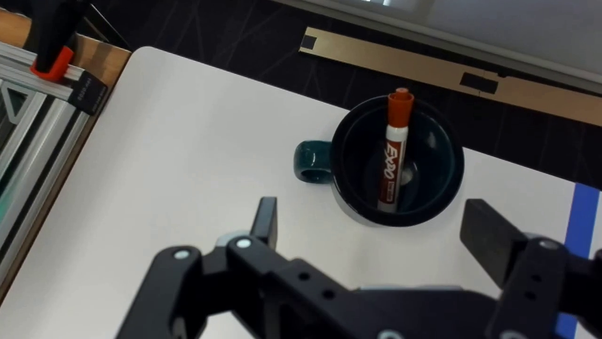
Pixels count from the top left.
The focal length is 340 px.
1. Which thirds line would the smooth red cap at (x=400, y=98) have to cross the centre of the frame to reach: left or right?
Left
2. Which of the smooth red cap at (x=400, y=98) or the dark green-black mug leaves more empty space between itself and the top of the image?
The dark green-black mug
